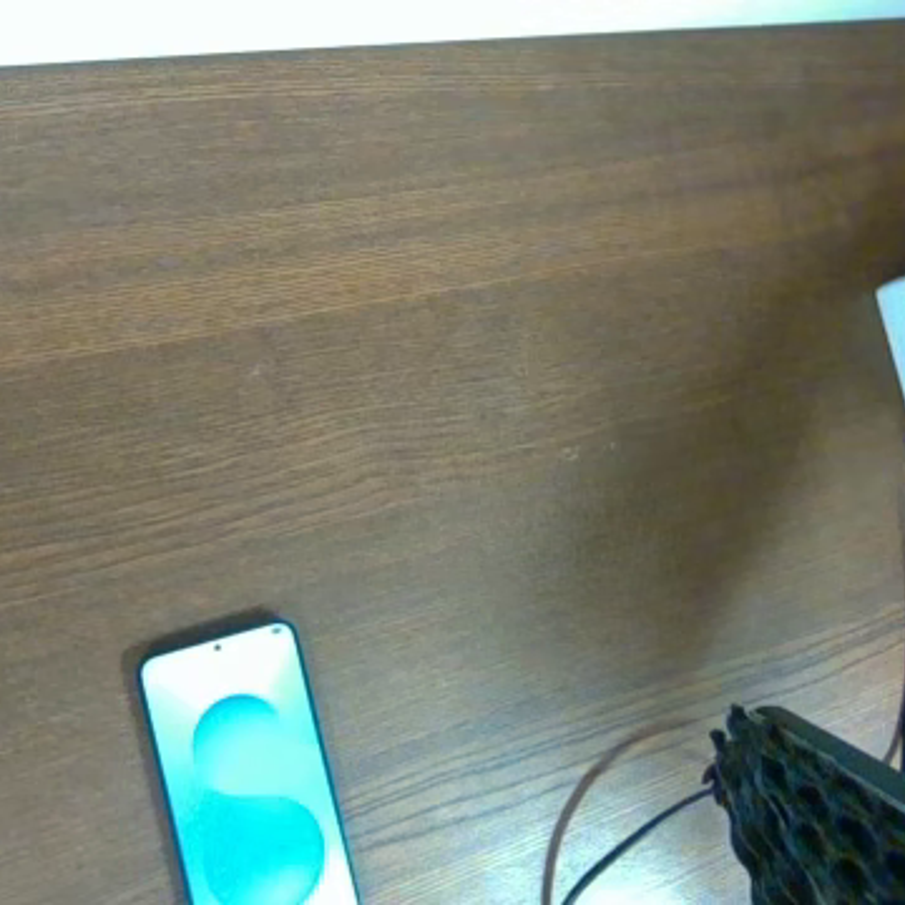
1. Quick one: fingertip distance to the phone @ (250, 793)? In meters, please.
~0.307 m
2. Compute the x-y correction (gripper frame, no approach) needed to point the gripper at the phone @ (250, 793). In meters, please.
left: 0.051 m and down: 0.231 m
